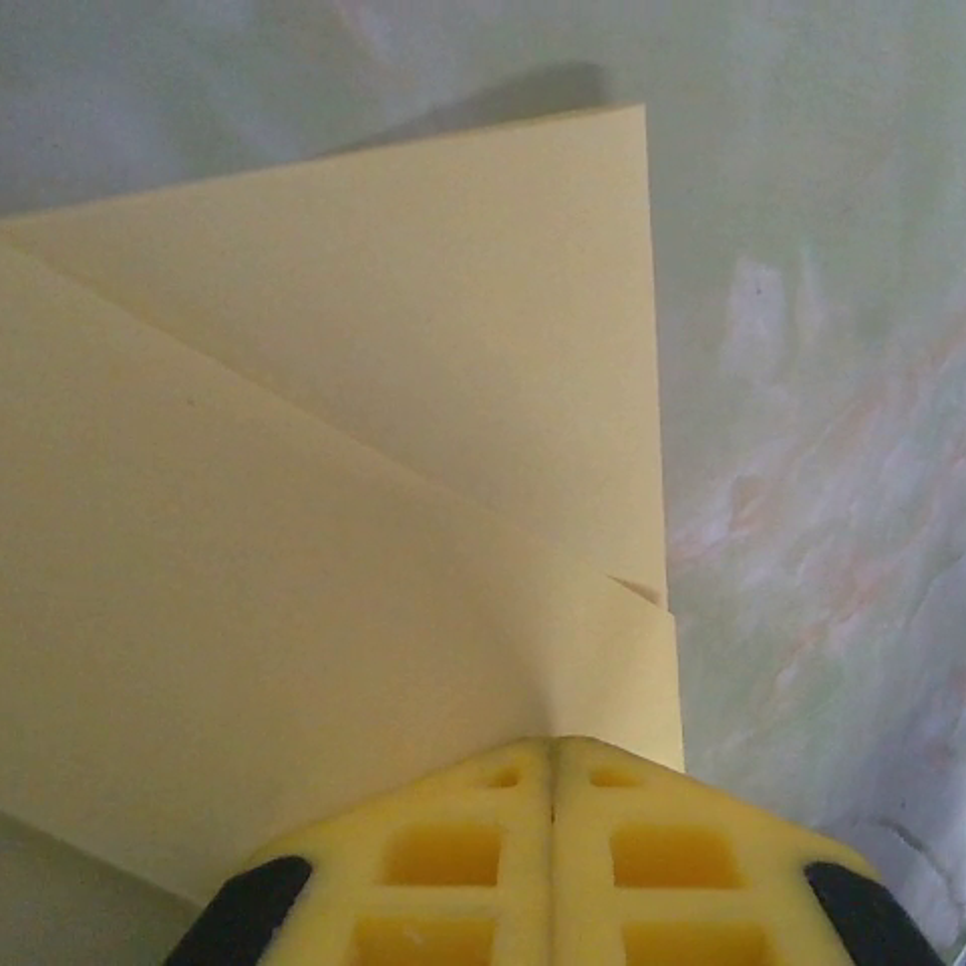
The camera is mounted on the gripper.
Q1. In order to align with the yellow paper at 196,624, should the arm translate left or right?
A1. Left

